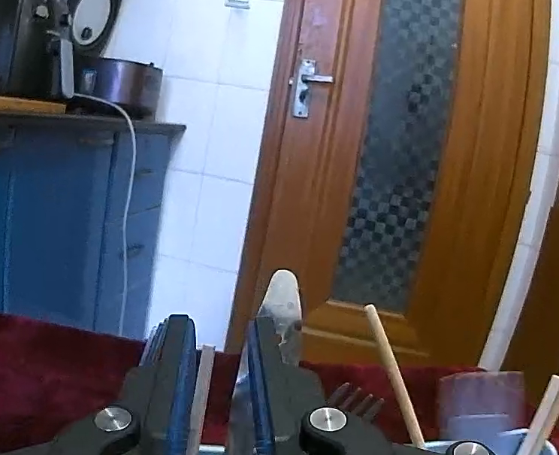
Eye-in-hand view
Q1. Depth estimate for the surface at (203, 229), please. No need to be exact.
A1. 150 cm

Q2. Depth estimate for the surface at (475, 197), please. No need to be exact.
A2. 135 cm

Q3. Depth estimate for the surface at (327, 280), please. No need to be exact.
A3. 145 cm

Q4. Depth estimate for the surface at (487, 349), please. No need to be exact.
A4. 142 cm

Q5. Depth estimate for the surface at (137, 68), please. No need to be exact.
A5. 121 cm

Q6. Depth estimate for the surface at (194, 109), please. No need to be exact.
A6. 143 cm

